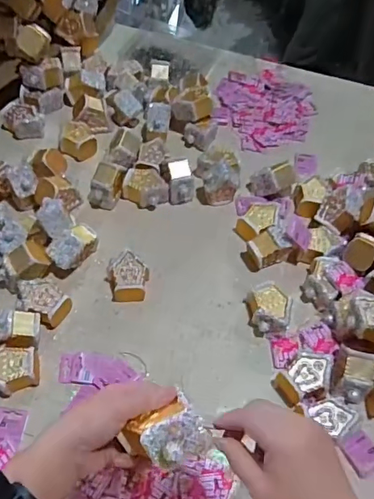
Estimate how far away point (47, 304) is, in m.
0.690
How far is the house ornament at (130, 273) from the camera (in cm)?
74.9
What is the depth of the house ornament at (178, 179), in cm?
85.4
